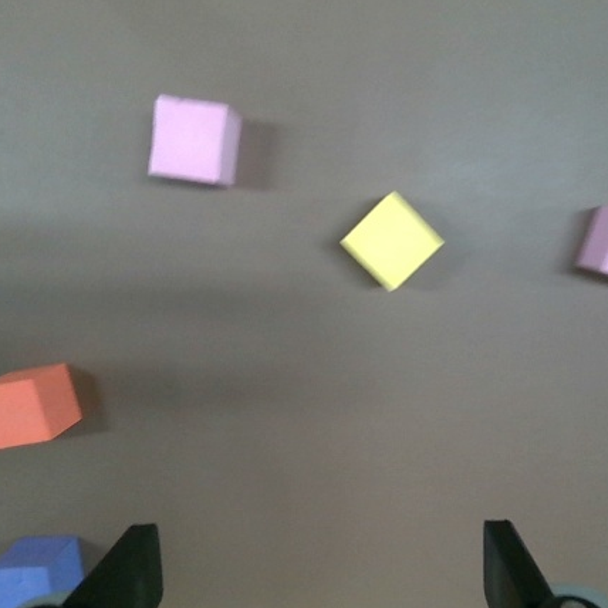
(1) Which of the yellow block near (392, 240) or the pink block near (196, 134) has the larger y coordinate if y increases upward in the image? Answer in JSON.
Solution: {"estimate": "the pink block"}
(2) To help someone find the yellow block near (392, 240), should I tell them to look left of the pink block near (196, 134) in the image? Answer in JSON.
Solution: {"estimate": "no"}
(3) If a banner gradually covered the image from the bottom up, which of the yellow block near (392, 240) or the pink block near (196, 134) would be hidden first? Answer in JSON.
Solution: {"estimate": "the yellow block"}
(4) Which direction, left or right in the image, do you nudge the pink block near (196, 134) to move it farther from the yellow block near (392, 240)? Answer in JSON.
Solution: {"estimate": "left"}
